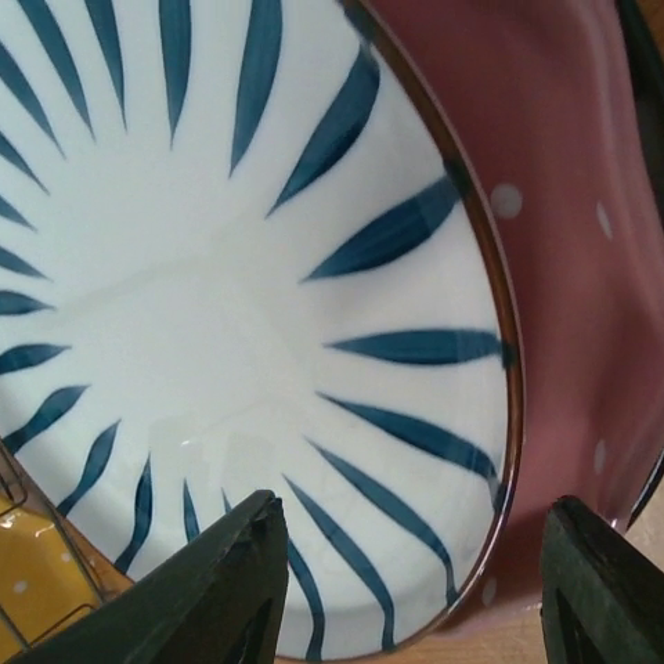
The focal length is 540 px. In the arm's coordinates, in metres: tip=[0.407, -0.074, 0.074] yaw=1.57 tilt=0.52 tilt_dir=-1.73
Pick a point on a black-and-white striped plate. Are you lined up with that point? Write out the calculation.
Black-and-white striped plate: pixel (217, 278)
Going straight down, the gripper lands at: (466, 453)
Gap right in the picture: about -0.065 m
Gap up in the picture: about 0.028 m
Picture right, in the arm's axes = (cos(yaw), sin(yaw)) = (cos(1.57), sin(1.57)) = (0.001, 1.000)
Picture up, in the arm's axes = (-sin(yaw), cos(yaw)) = (-1.000, 0.001)
Move = gap right * picture right + gap up * picture up = -0.065 * (0.001, 1.000) + 0.028 * (-1.000, 0.001) = (-0.028, -0.065) m
Target = tip + move = (0.407, -0.074) + (-0.028, -0.065) = (0.379, -0.139) m
Distance to move = sqrt((-0.028)^2 + (-0.065)^2) = 0.071 m
Lined up (within 0.02 m)? 0.071 >= 0.02, so no
